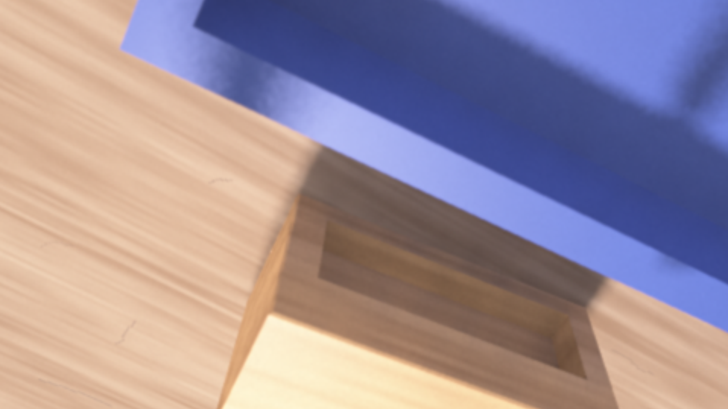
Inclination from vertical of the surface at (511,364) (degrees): 0
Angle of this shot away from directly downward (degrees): 31
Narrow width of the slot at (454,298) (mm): 20
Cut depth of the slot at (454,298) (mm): 7
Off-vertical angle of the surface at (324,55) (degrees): 0
